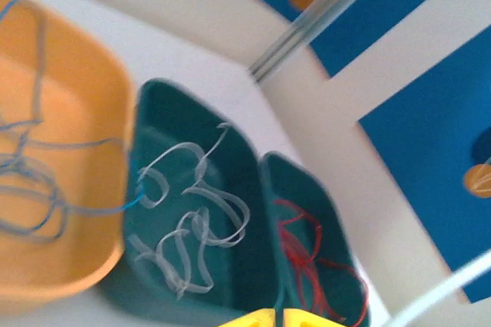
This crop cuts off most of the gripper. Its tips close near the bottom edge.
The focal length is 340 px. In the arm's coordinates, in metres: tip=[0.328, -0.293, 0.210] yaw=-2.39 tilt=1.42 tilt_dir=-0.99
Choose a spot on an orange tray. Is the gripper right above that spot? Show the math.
Orange tray: pixel (88, 95)
Where the gripper would land: below the image
Offset right in the image ≈ -0.100 m
Offset up in the image ≈ 0.263 m
Image right, in the arm's axes = (cos(yaw), sin(yaw)) = (cos(-2.39), sin(-2.39)) = (-0.731, -0.683)
Image up, in the arm's axes = (-sin(yaw), cos(yaw)) = (0.683, -0.731)
Move = offset right · image right + offset up · image up = -0.100 · (-0.731, -0.683) + 0.263 · (0.683, -0.731) = (0.253, -0.124) m
New position = tip + move = (0.328, -0.293) + (0.253, -0.124) = (0.581, -0.417) m
Distance to move = √(0.253² + (-0.124)²) = 0.282 m
Lined up (within 0.02 m)? 0.282 ≥ 0.02, so no
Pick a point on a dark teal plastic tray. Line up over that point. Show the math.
Dark teal plastic tray: pixel (172, 118)
Where the gripper would land: below the image
Offset right in the image ≈ -0.024 m
Offset up in the image ≈ 0.305 m
Image right, in the arm's axes = (cos(yaw), sin(yaw)) = (cos(-2.39), sin(-2.39)) = (-0.731, -0.683)
Image up, in the arm's axes = (-sin(yaw), cos(yaw)) = (0.683, -0.731)
Move = offset right · image right + offset up · image up = -0.024 · (-0.731, -0.683) + 0.305 · (0.683, -0.731) = (0.226, -0.207) m
New position = tip + move = (0.328, -0.293) + (0.226, -0.207) = (0.554, -0.500) m
Distance to move = √(0.226² + (-0.207)²) = 0.306 m
Lined up before the move (within 0.02 m)? 0.306 ≥ 0.02, so no
